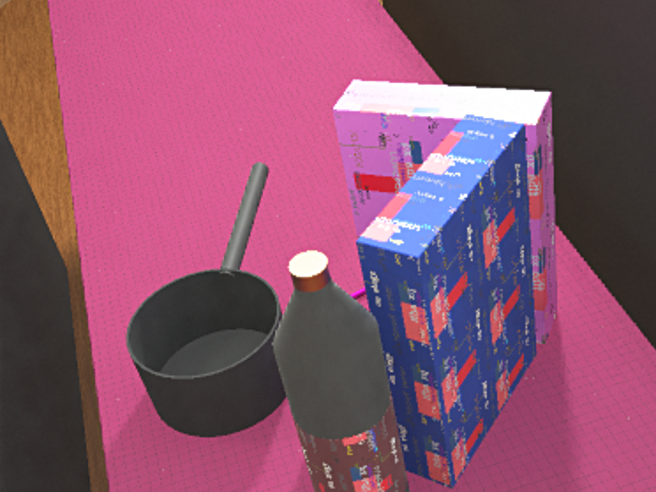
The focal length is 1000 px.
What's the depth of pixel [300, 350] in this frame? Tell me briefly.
Somewhere near 780 millimetres.
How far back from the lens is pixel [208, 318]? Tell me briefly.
Somewhere near 1168 millimetres.
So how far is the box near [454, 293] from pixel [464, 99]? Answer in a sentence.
They're about 214 millimetres apart.
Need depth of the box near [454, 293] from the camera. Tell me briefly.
848 millimetres, roughly.
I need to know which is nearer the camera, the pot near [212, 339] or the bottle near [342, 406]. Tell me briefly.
The bottle, it seems.
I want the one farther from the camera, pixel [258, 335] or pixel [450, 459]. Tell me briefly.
Pixel [258, 335], by depth.
